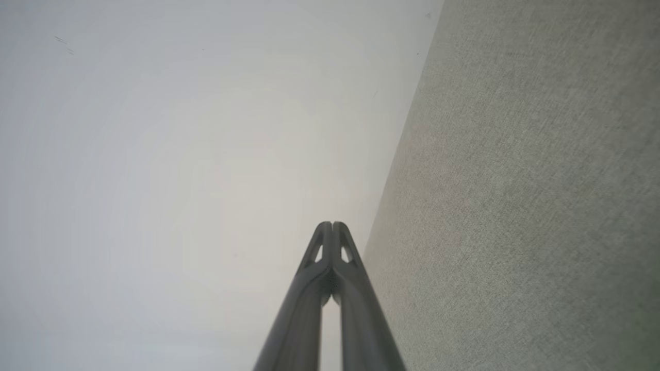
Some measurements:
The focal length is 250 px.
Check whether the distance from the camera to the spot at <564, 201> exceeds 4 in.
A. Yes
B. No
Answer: A
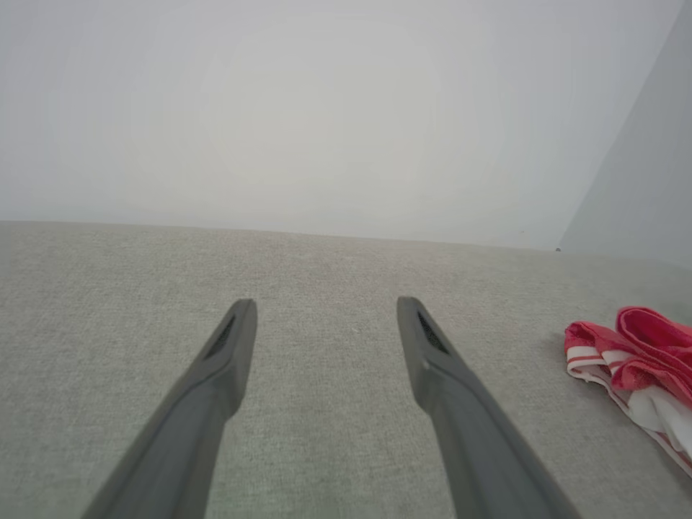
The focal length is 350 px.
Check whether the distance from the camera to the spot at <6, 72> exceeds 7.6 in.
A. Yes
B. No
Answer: A
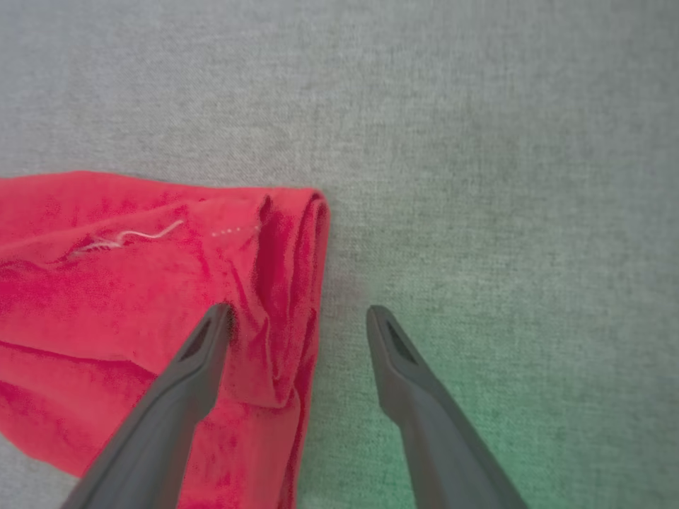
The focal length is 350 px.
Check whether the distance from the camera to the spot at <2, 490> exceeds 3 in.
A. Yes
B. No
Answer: A
